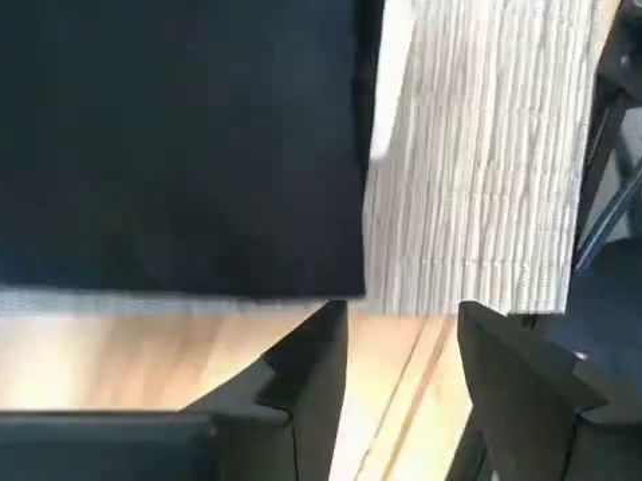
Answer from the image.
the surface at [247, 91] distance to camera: 126mm.
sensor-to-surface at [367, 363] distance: 144mm.
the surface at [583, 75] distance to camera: 150mm.
